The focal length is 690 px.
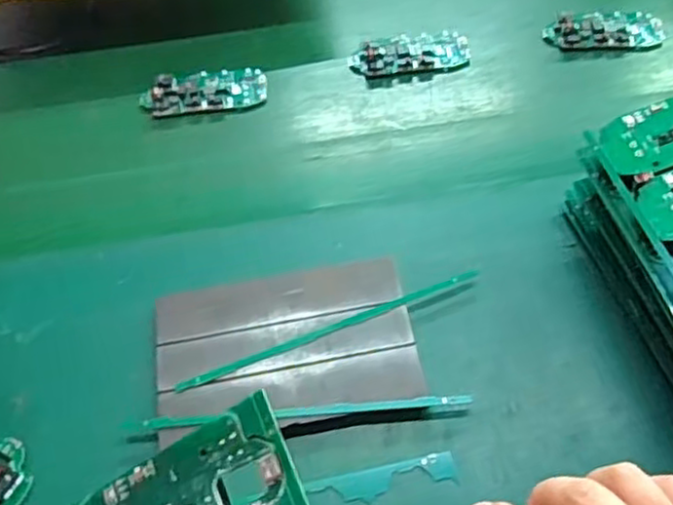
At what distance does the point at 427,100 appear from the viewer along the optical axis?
0.54 meters

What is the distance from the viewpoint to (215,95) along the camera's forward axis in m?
0.56

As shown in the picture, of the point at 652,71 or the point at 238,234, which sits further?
the point at 652,71

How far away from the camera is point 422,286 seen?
0.43 m

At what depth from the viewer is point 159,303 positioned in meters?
0.43

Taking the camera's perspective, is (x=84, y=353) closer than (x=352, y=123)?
Yes

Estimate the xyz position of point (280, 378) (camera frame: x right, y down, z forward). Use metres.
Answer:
(-0.031, 0.071, 0.394)

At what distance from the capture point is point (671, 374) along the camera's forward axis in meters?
0.38

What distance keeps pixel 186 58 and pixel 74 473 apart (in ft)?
1.15

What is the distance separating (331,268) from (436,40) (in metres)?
0.26

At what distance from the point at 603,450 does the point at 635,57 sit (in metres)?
0.35

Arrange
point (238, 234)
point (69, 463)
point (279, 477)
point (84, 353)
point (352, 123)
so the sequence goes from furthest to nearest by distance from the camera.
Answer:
1. point (352, 123)
2. point (238, 234)
3. point (84, 353)
4. point (69, 463)
5. point (279, 477)

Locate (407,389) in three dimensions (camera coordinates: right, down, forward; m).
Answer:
(0.040, 0.077, 0.385)

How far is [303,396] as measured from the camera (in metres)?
0.39

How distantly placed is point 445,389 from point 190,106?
0.31 m

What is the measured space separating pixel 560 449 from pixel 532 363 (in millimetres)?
52

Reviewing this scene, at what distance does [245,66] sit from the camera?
0.58 metres

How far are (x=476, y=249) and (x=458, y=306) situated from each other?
4.8 centimetres

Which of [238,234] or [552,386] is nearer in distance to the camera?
[552,386]

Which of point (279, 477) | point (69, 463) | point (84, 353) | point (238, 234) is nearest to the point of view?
point (279, 477)

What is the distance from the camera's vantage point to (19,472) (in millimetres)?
379

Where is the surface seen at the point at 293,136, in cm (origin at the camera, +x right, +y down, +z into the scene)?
(-3.2, -8.8, 52.9)

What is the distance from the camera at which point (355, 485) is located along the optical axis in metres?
0.36
